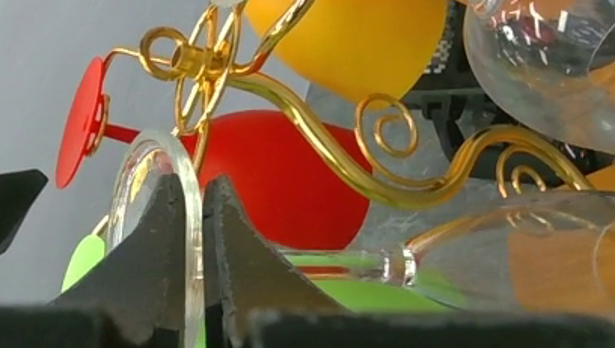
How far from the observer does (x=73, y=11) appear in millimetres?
764

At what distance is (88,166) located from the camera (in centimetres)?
80.3

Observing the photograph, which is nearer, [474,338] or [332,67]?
[474,338]

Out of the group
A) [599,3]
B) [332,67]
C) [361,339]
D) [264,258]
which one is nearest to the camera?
[361,339]

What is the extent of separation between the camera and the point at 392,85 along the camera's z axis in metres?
0.362

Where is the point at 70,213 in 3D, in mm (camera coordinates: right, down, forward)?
(-302, 51, 802)

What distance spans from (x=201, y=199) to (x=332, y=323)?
9.4cm

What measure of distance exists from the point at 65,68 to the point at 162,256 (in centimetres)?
74.6

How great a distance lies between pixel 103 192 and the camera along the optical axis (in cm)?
81.8

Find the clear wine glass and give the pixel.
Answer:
[564, 271]

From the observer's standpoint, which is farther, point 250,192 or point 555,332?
point 250,192

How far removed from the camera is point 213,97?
24.8 centimetres

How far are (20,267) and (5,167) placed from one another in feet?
0.419

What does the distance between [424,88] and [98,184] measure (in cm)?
45.1

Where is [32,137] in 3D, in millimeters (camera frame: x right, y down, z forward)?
(-340, -43, 764)

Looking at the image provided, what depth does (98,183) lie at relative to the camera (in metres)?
0.813

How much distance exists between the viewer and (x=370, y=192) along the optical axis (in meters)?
0.279

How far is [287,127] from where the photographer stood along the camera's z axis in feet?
1.234
